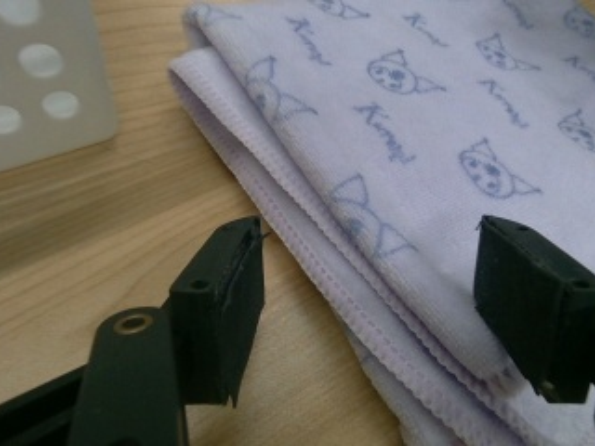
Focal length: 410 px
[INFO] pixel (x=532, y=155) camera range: 14.0 cm
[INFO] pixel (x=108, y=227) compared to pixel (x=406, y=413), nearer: pixel (x=406, y=413)
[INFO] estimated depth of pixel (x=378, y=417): 10.9 cm
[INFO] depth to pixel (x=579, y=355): 6.5 cm
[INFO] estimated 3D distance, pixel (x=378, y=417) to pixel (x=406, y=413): 0.9 cm
